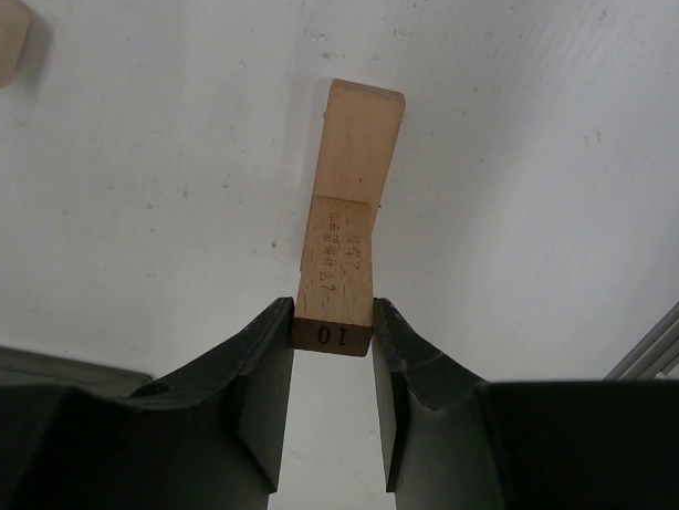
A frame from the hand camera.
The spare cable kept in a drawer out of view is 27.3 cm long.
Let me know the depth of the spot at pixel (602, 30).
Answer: ~160 millimetres
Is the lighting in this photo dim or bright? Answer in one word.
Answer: Dim
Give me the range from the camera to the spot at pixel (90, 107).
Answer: ~185 millimetres
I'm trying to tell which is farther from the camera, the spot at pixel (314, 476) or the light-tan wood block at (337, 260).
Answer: the spot at pixel (314, 476)
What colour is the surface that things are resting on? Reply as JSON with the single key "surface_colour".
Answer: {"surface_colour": "white"}
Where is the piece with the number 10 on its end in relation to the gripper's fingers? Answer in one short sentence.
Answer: It is between the tips of the two gripper fingers.
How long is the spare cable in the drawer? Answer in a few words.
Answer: 27.3 cm
